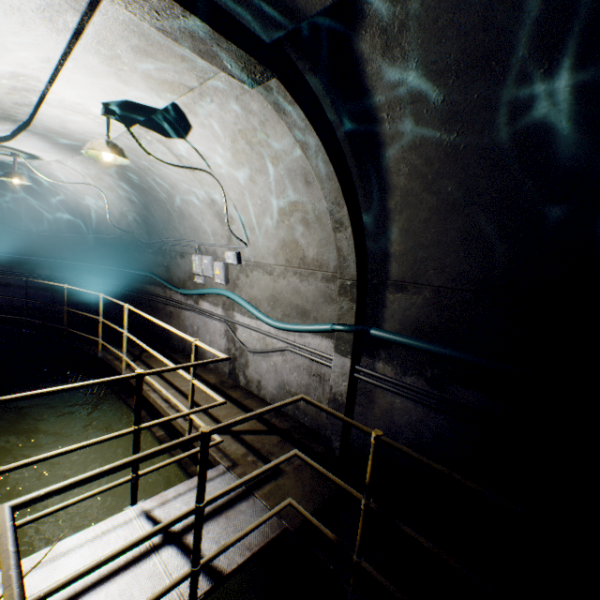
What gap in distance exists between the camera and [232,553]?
94.0 inches

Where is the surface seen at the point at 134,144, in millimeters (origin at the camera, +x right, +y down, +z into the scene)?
(-2484, -2329, 4504)

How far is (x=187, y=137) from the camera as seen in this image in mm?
3777

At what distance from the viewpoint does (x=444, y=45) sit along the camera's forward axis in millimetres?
1773

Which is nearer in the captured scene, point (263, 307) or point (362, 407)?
point (362, 407)

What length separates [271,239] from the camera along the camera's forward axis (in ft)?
14.5

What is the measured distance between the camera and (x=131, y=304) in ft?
26.0

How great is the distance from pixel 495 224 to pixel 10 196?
10617 millimetres

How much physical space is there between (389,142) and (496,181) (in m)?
0.88

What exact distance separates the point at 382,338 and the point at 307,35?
2.72 meters

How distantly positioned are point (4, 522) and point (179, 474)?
3.61 m

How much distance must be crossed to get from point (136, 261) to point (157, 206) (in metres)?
2.07

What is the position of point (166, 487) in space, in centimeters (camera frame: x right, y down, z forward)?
(-187, 263, 420)

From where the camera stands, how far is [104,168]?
5.87 meters

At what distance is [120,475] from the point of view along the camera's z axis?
4324mm

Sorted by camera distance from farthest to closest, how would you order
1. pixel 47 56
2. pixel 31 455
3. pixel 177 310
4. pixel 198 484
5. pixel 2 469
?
pixel 177 310, pixel 31 455, pixel 47 56, pixel 2 469, pixel 198 484

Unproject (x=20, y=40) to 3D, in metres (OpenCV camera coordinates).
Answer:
(-2.19, -2.03, 2.35)

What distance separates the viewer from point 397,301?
331 cm

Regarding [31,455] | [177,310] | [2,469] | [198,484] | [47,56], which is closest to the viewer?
[198,484]

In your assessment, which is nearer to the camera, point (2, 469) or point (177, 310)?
point (2, 469)

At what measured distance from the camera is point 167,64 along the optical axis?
2.35m

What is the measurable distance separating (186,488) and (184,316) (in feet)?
14.3

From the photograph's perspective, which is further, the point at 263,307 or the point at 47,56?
the point at 263,307
